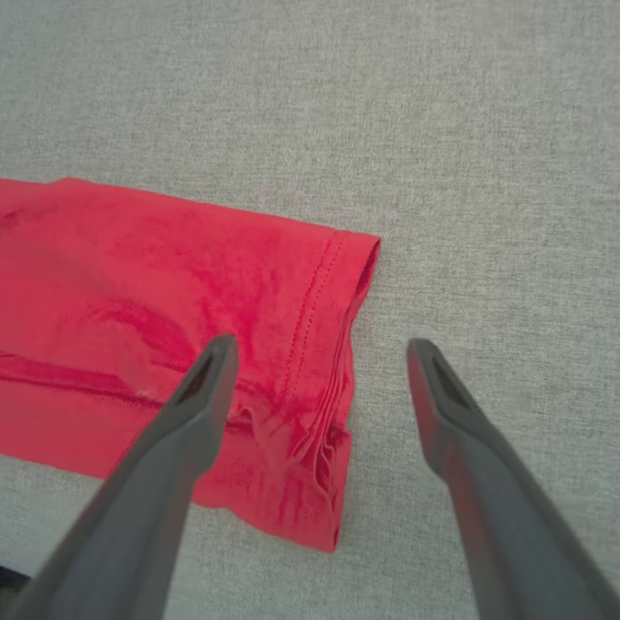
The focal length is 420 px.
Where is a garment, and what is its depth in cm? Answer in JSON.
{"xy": [116, 327], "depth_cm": 19.6}
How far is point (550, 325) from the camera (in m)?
0.164
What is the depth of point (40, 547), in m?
0.219
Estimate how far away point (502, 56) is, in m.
0.184
